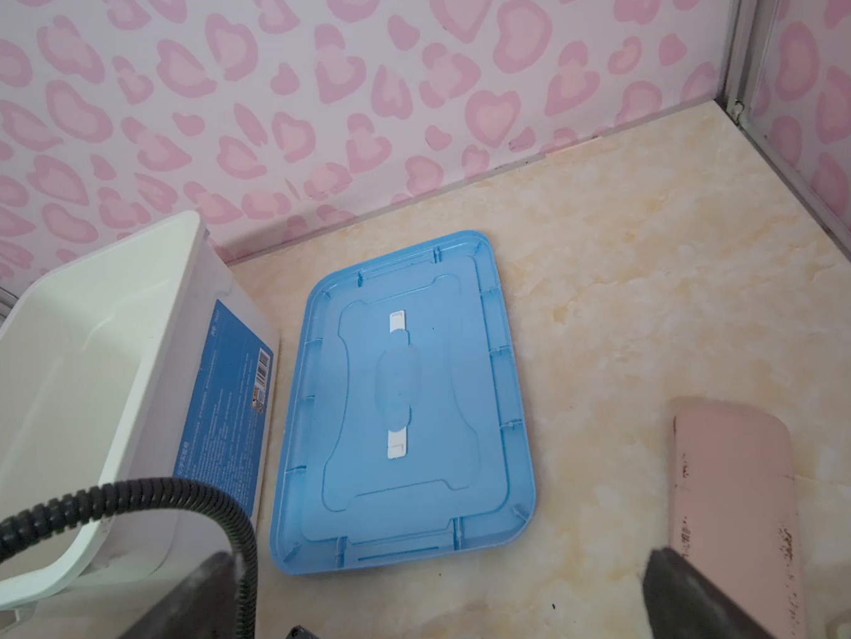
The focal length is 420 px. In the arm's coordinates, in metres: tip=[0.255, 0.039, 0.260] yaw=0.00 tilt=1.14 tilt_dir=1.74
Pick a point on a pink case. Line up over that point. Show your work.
Pink case: pixel (732, 498)
Spot straight below the gripper: (562, 636)
Error right in the picture ≈ 0.122 m
Error up in the picture ≈ 0.065 m
Picture right, in the arm's axes = (cos(yaw), sin(yaw)) = (cos(0.00), sin(0.00)) = (1.000, 0.000)
Picture up, in the arm's axes = (-sin(yaw), cos(yaw)) = (0.000, 1.000)
Move = error right × picture right + error up × picture up = 0.122 × (1.000, 0.000) + 0.065 × (0.000, 1.000) = (0.122, 0.065) m
Goal = tip + move = (0.255, 0.039) + (0.122, 0.065) = (0.377, 0.104) m
Length of the move = √(0.122² + 0.065²) = 0.138 m
Already lined up (within 0.02 m)? 0.138 ≥ 0.02, so no
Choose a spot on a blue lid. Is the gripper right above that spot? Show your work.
Blue lid: pixel (407, 474)
Spot straight below the gripper: (562, 636)
Error right in the picture ≈ -0.116 m
Error up in the picture ≈ 0.115 m
Picture right, in the arm's axes = (cos(yaw), sin(yaw)) = (cos(0.00), sin(0.00)) = (1.000, 0.000)
Picture up, in the arm's axes = (-sin(yaw), cos(yaw)) = (0.000, 1.000)
Move = error right × picture right + error up × picture up = -0.116 × (1.000, 0.000) + 0.115 × (0.000, 1.000) = (-0.116, 0.115) m
Goal = tip + move = (0.255, 0.039) + (-0.116, 0.115) = (0.139, 0.154) m
Length of the move = √((-0.116)² + 0.115²) = 0.163 m
Lined up (within 0.02 m)? 0.163 ≥ 0.02, so no
